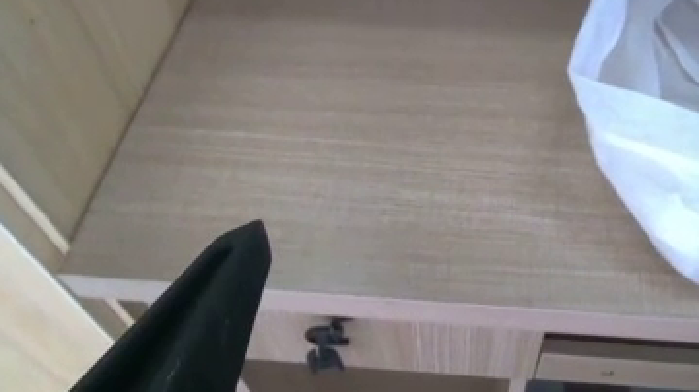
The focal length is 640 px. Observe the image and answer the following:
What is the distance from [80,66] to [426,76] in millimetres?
236

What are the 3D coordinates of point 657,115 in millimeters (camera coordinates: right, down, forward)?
(171, -46, 340)

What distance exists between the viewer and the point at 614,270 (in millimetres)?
376

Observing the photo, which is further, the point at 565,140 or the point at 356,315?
the point at 565,140

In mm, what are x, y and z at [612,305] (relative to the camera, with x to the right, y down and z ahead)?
(158, 65, 361)

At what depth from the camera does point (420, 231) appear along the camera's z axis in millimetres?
413

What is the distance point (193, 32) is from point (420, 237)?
0.28m

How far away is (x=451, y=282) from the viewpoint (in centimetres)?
38.6

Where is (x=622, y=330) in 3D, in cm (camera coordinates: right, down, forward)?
(16.7, 8.2, 36.6)

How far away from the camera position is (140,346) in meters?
0.10

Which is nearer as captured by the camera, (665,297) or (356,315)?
(665,297)

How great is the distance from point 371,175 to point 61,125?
0.635 ft

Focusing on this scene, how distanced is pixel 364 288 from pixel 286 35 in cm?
25.3

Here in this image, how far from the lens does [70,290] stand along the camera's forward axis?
0.45 metres

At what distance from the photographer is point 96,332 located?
1.645 feet

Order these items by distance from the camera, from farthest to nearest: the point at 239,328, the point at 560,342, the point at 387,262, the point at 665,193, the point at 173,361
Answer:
the point at 560,342
the point at 387,262
the point at 665,193
the point at 239,328
the point at 173,361

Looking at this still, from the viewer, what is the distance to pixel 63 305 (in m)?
0.47

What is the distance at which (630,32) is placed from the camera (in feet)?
1.56

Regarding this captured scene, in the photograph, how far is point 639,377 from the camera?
1.480 ft

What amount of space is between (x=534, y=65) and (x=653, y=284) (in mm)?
211

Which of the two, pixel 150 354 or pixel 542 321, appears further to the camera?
pixel 542 321

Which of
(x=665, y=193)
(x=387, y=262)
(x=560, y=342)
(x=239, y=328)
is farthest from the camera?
(x=560, y=342)

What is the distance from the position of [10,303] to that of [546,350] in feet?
1.25
